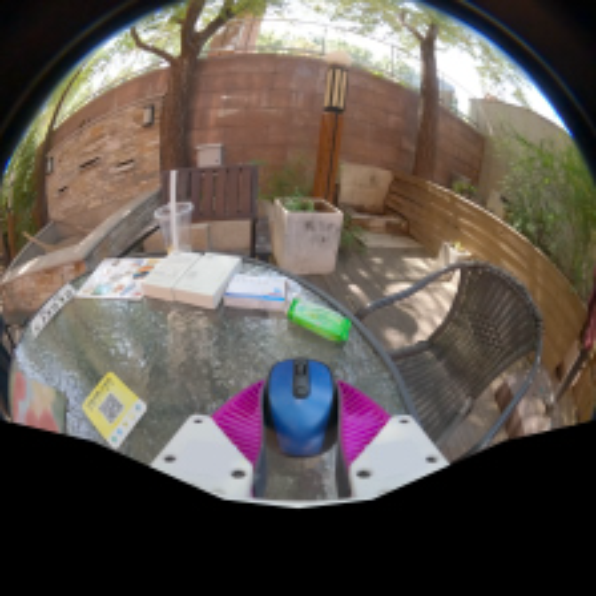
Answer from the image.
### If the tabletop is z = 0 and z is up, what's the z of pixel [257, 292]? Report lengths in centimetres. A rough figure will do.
around 2 cm

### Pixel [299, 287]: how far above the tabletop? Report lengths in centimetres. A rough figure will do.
around 0 cm

